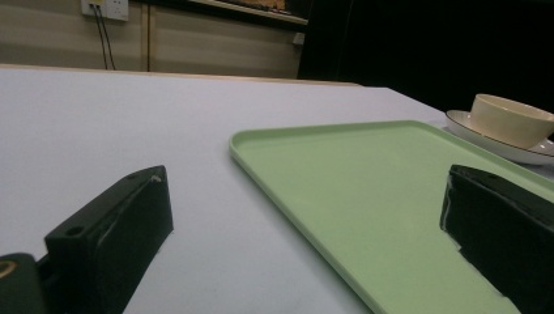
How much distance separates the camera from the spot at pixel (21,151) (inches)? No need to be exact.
Around 8 in.
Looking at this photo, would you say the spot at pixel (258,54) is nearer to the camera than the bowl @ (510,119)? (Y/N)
N.
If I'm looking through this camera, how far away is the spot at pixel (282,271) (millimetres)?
Around 169 mm.
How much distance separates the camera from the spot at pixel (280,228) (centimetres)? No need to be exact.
Around 20 cm.
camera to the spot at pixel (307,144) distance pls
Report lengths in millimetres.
Around 323 mm.
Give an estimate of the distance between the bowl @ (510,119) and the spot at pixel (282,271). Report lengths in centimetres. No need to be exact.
Around 44 cm.
